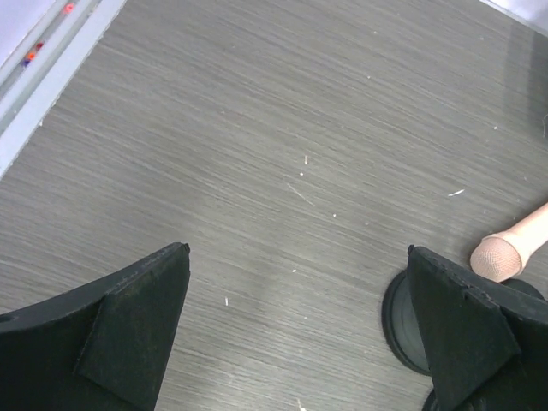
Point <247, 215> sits 37.0 cm from the camera.
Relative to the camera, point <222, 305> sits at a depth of 34.1 cm.
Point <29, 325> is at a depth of 6.9 cm.
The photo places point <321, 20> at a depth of 46.0 cm.
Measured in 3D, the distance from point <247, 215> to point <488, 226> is 28.5 cm.
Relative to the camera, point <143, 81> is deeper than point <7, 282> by 7.4 cm.
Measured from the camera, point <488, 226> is 41.8 cm away.
